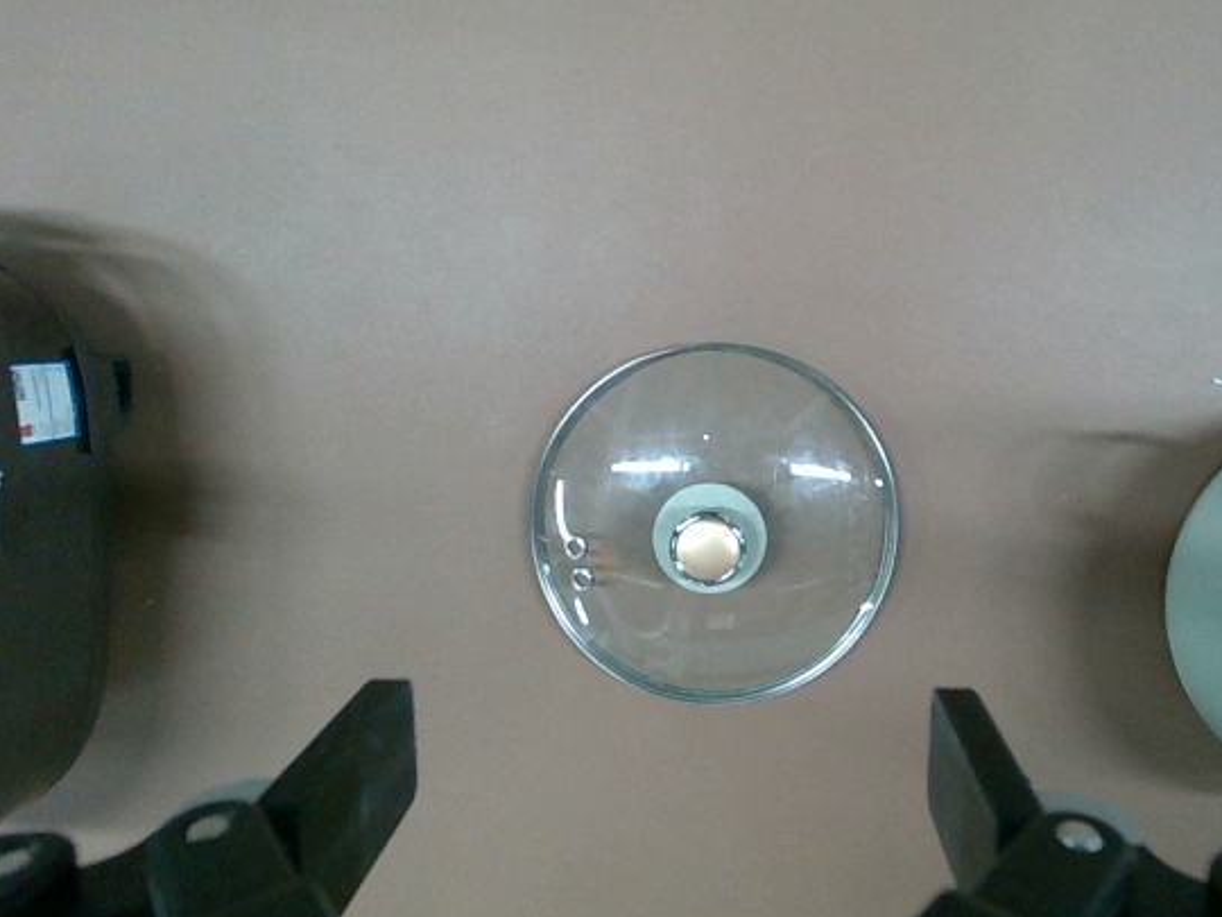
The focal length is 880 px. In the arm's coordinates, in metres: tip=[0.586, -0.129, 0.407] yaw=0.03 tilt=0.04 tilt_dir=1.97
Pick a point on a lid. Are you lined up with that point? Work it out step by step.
Lid: at (713, 508)
Spot straight below the gripper: (724, 466)
Gap right in the picture ≈ -0.006 m
Gap up in the picture ≈ -0.021 m
Picture right, in the arm's axes = (cos(yaw), sin(yaw)) = (cos(0.03), sin(0.03)) = (1.000, 0.030)
Picture up, in the arm's axes = (-sin(yaw), cos(yaw)) = (-0.030, 1.000)
Move = gap right × picture right + gap up × picture up = -0.006 × (1.000, 0.030) + (-0.021) × (-0.030, 1.000) = (-0.005, -0.021) m
New position = tip + move = (0.586, -0.129) + (-0.005, -0.021) = (0.581, -0.150) m
Length of the move = √((-0.005)² + (-0.021)²) = 0.022 m
Lined up (within 0.02 m)? 0.022 ≥ 0.02, so no
